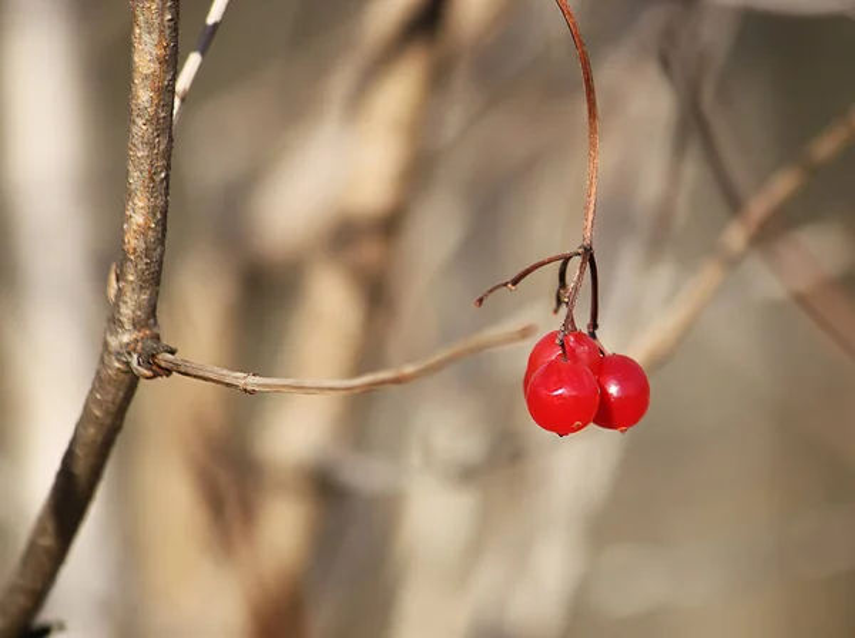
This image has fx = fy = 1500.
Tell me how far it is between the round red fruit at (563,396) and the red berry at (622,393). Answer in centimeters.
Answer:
1.2 cm.
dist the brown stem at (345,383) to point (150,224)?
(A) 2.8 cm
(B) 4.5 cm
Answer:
(A)
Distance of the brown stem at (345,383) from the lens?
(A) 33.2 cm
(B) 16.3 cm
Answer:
(B)
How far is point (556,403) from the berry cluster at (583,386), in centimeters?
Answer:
0.4 cm.
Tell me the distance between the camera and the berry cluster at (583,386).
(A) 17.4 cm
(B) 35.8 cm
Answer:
(A)
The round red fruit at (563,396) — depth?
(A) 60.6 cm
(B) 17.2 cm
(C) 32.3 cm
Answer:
(B)
